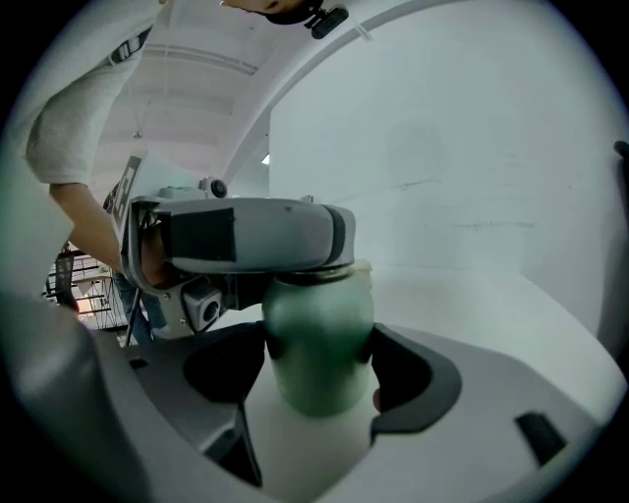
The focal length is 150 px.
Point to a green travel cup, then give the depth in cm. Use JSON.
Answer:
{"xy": [316, 340], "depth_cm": 7.9}

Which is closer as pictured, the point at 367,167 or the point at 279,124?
the point at 367,167

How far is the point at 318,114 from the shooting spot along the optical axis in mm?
698

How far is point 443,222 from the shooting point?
0.39 meters

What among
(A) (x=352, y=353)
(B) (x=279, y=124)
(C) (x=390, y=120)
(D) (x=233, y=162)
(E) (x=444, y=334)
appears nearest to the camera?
(A) (x=352, y=353)

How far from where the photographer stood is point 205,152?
252.1cm

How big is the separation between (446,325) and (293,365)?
21.0 centimetres

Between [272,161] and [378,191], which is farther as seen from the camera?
[272,161]

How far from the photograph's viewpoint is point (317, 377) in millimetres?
81

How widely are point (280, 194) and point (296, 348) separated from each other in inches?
43.64

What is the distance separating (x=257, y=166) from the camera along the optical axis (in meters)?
3.70

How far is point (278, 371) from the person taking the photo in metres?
0.09

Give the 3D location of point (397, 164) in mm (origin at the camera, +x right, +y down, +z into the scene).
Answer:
(293, -318, 465)

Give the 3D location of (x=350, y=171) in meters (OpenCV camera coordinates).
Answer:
(0.146, -0.357, 0.614)

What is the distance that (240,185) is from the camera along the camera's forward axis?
4.18 m

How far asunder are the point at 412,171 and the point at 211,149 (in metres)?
4.01

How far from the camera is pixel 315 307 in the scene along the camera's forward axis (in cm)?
7.9

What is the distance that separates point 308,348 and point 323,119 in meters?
1.00
